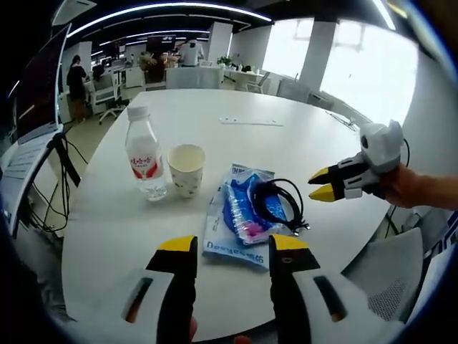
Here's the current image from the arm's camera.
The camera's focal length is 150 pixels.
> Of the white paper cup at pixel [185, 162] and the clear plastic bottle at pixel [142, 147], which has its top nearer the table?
The white paper cup.
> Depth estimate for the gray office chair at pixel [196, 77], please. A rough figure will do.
98 centimetres.
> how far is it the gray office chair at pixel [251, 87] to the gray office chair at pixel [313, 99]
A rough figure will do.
135 centimetres.
